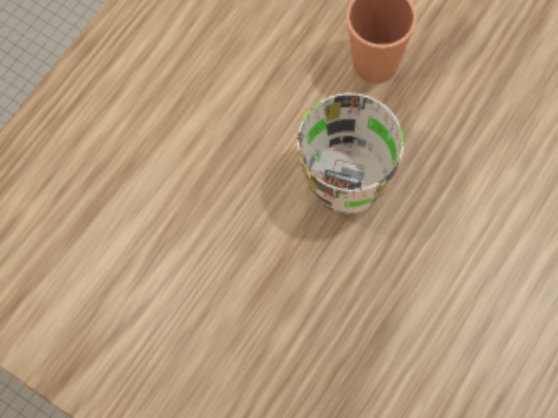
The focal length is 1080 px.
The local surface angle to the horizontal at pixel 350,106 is 86 degrees.
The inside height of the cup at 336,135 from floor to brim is 9.4 cm.
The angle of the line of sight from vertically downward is 19 degrees.
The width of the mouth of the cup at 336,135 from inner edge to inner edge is 9.4 cm.
